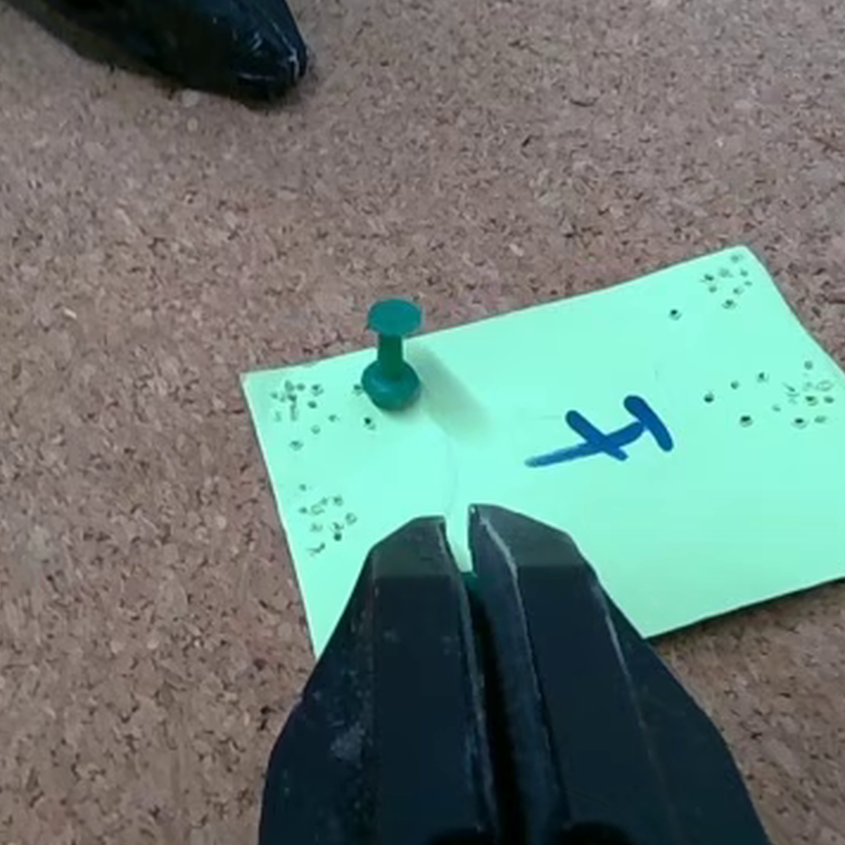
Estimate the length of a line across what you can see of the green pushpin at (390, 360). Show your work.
Physical size ≈ 1.5 cm
Endpoints: (389, 409), (393, 300)
Size in pixels = √((393 - 389)² + (409 - 300)²) = 109 px
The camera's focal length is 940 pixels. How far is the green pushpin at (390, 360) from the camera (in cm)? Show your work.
Depth = focal length · physical size / size in pixels = 940 · 1.5 / 109 = 12.9 cm
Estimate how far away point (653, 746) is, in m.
0.064
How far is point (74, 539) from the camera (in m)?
0.121
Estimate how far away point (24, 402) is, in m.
0.133
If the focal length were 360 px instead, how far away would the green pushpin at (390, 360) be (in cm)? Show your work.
Depth = focal length · physical size / size in pixels = 360 · 1.5 / 109 = 5.0 cm
